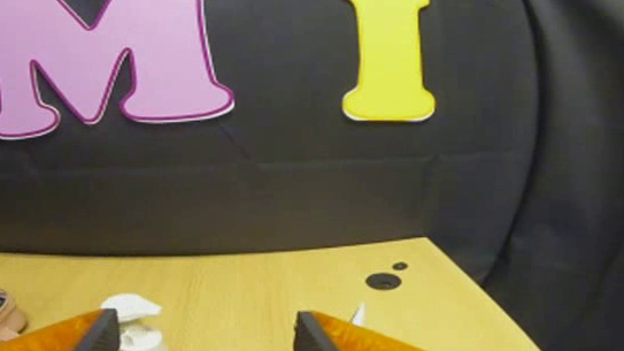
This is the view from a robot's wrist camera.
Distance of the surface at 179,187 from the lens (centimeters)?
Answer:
Somewhere near 51.7cm.
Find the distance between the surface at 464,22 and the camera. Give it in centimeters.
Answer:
It's roughly 56.8cm from the lens.
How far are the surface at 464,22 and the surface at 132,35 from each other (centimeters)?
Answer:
approx 54.9cm
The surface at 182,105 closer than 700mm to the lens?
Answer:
yes
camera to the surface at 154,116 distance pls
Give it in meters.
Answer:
About 0.462m.
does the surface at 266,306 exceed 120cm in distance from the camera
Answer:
no
